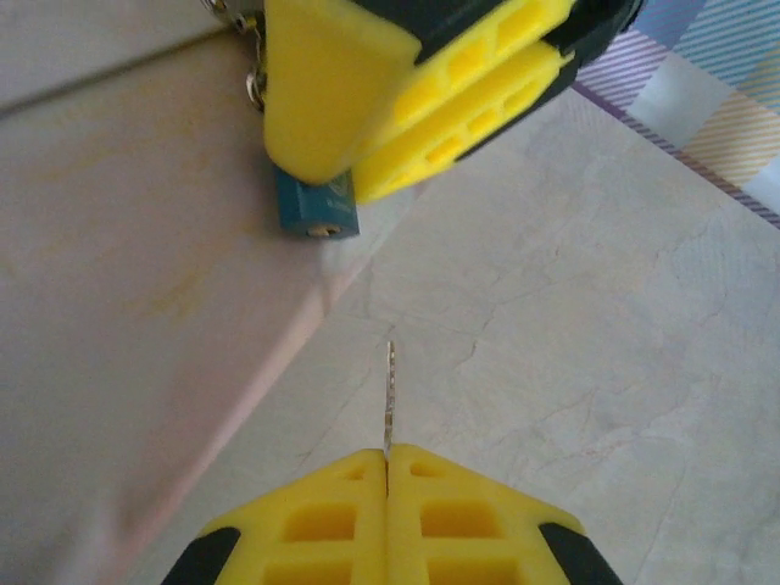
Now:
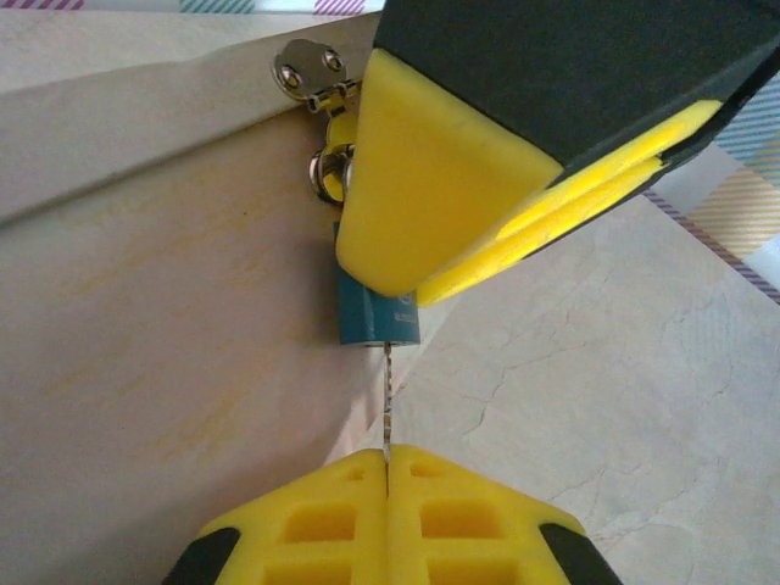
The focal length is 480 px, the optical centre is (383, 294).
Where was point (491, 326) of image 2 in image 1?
[480, 265]
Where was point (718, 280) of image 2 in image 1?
[714, 209]
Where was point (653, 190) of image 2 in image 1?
[645, 125]
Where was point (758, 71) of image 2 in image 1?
moved
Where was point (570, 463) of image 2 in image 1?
[562, 386]
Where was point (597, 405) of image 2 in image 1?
[588, 332]
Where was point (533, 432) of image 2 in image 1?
[524, 360]
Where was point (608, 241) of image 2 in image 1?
[598, 179]
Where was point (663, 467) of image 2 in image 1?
[655, 386]
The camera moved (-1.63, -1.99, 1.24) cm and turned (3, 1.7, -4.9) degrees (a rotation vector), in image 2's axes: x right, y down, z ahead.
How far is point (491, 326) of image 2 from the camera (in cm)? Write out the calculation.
Same point in image 1: (480, 265)
Lens distortion: small
With the camera's turn undone = (480, 265) rotated by (-3, -1.7, 4.9) degrees = (466, 298)
Parallax in y = 298 - 326 = -28 px
Pixels from centre = 298 - 294 = 4 px
Depth = (focal length * move down - pixels from centre * move ahead) / parallax = (480 * (-1.99) - 4 * 1.24) / (-28) = (-955.2 - 4.96) / (-28) = -960.16 / (-28) = 34.3 cm
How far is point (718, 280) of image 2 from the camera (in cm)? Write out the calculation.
Same point in image 1: (714, 209)
Lens distortion: small
With the camera's turn undone = (714, 209) rotated by (-3, -1.7, 4.9) degrees = (696, 263)
Parallax in x = 696 - 718 = -22 px
Pixels from centre = 696 - 383 = 313 px
Depth = (focal length * move right - pixels from centre * move ahead) / parallax = (480 * (-1.63) - 313 * 1.24) / (-22) = (-782.4 - 388.12) / (-22) = -1170.52 / (-22) = 53.2 cm
